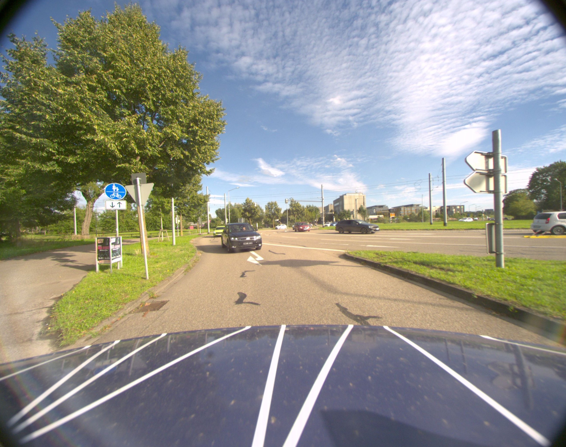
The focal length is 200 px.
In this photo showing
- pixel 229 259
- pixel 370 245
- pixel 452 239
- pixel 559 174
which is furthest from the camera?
pixel 559 174

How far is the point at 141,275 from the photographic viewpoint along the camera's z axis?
6.70 meters

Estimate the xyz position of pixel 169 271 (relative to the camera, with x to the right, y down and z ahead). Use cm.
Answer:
(-403, 162, 700)

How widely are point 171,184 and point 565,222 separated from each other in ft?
79.9

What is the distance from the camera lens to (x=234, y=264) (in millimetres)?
8353

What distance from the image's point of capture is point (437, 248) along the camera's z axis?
391 inches

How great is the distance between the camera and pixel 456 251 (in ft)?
30.1

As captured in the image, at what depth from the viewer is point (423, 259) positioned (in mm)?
6735

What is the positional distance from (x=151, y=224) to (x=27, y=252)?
200 ft

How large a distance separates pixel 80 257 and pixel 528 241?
24.8 metres

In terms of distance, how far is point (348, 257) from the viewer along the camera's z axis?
26.5 ft

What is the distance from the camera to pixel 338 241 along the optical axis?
14.8m

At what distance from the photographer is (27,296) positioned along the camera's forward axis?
5166mm

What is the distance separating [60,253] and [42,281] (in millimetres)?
9491

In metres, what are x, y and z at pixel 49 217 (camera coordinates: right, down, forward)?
(-19.22, -0.68, 16.27)

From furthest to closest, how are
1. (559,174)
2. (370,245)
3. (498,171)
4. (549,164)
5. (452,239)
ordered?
(549,164) → (559,174) → (452,239) → (370,245) → (498,171)

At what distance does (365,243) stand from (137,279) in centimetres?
1204

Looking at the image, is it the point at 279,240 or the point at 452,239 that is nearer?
the point at 452,239

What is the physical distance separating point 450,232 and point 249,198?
157 ft

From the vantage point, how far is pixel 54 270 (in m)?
8.00

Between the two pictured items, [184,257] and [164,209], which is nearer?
[184,257]

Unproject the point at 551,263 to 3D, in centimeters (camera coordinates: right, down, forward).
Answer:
(879, 123, 653)

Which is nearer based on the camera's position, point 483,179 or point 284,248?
point 483,179
